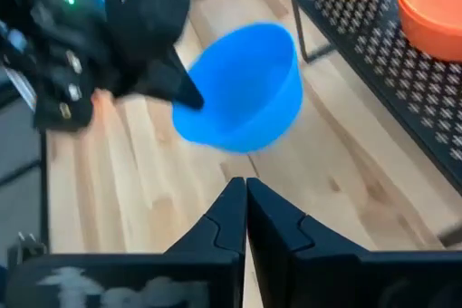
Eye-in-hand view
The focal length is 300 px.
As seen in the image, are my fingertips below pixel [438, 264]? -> No.
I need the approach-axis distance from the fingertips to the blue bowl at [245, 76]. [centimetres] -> Roughly 19.4 centimetres.
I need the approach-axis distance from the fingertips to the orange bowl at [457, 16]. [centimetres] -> Roughly 18.0 centimetres.
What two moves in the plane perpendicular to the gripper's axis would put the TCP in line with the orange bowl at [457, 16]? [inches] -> The gripper should go 7.6 inches to the right and 2.8 inches up.
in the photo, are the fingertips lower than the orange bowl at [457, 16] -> Yes.
